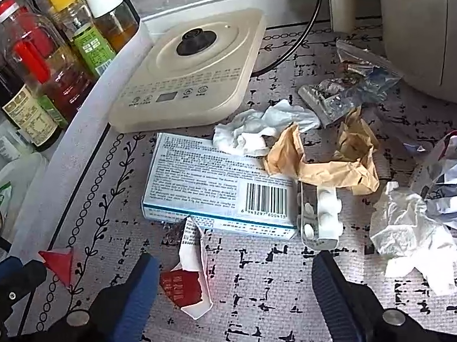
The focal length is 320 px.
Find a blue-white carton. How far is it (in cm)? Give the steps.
Position in the image: (218, 190)
Edge pixels: (217, 228), (229, 155)
Size in the image = √((229 − 217)² + (228 − 155)²) = 74 px
Actual size ≈ 5.3 cm
Depth = focal length × actual size ÷ size in the image = 320 × 5.3 ÷ 74 = 22.9 cm
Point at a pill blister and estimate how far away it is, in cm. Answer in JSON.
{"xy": [324, 216], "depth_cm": 19.8}
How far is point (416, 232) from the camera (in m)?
0.17
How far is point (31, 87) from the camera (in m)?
0.36
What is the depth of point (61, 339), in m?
0.07
